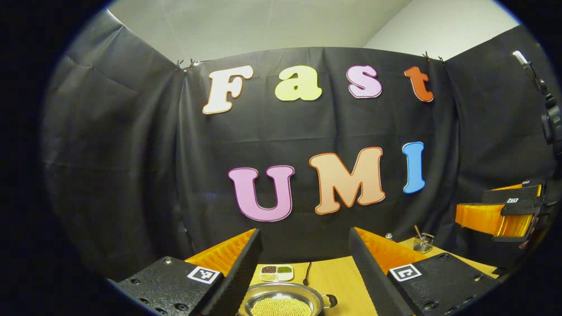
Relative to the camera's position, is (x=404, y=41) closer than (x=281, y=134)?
No

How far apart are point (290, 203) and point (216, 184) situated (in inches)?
14.64

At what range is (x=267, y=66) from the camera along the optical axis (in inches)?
31.99

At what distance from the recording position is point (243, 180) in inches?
31.76

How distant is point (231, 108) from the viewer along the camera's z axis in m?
0.824

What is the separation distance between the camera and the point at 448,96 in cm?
66.2

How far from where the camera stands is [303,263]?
30.44 inches

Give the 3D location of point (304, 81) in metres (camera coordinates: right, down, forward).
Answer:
(0.107, -0.426, 0.788)

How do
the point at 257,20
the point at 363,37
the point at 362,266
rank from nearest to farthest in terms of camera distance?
the point at 362,266 → the point at 257,20 → the point at 363,37

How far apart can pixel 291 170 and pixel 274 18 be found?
1873mm

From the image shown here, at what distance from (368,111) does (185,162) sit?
3.168 feet

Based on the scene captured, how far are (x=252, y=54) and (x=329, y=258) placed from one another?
4.306 feet

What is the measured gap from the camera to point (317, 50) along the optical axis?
0.782 meters

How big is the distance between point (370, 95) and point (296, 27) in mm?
1596

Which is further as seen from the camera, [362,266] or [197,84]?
[197,84]

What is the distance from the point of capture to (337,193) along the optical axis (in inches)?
29.75

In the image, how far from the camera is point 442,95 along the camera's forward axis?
2.207 ft

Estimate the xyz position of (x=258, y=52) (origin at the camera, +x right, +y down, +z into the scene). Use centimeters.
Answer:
(-14.5, -66.3, 82.5)

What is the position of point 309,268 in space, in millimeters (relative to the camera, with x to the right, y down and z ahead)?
(117, 621, 707)

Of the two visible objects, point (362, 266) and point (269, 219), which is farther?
point (269, 219)

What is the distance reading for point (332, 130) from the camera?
30.02 inches

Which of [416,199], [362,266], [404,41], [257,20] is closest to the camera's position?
[362,266]

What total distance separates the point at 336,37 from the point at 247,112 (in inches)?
75.04
